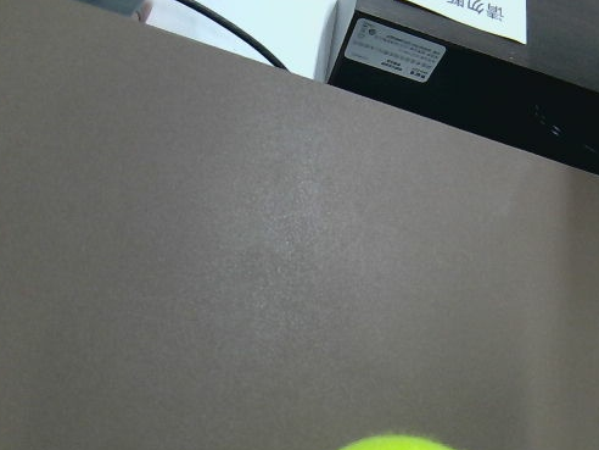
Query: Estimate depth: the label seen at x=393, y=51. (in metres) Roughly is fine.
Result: 0.31 m.
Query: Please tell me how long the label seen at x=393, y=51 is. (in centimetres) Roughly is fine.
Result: 5 cm.
